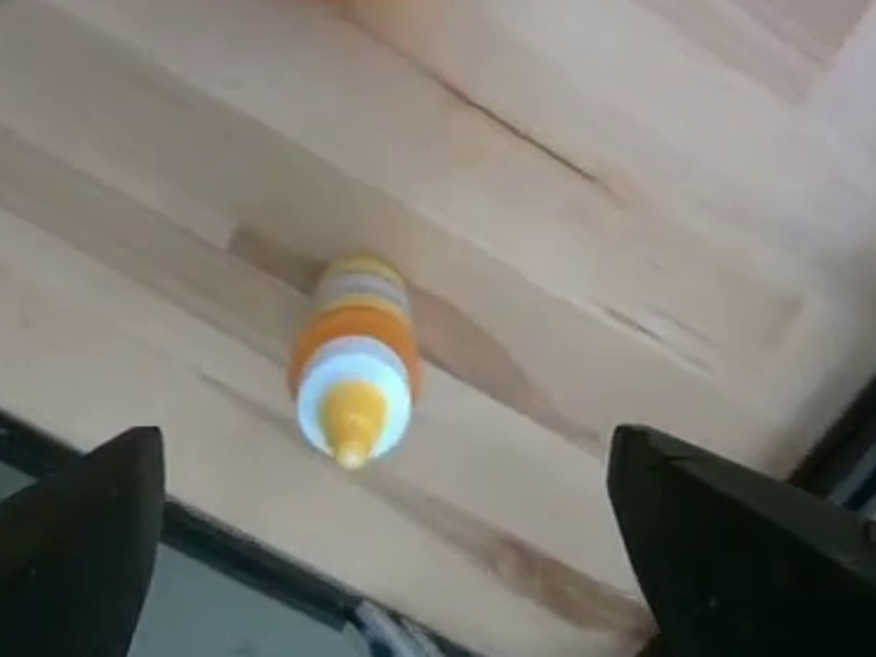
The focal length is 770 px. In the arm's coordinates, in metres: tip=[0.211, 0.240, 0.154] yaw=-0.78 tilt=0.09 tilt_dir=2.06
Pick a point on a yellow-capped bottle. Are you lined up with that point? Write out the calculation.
Yellow-capped bottle: pixel (354, 363)
Spot straight below the gripper: (406, 238)
Offset right in the picture: about -0.011 m
Offset up in the picture: about -0.010 m
Picture right, in the arm's axes = (cos(yaw), sin(yaw)) = (cos(-0.78), sin(-0.78)) = (0.711, -0.703)
Picture up, in the arm's axes = (-sin(yaw), cos(yaw)) = (0.703, 0.711)
Move = offset right * picture right + offset up * picture up = -0.011 * (0.711, -0.703) + (-0.010) * (0.703, 0.711) = (-0.015, 0.001) m
Target = tip + move = (0.211, 0.240) + (-0.015, 0.001) = (0.196, 0.241) m
Length of the move = sqrt((-0.015)^2 + 0.001^2) = 0.015 m
Lined up (within 0.02 m)? 0.015 < 0.02, so yes
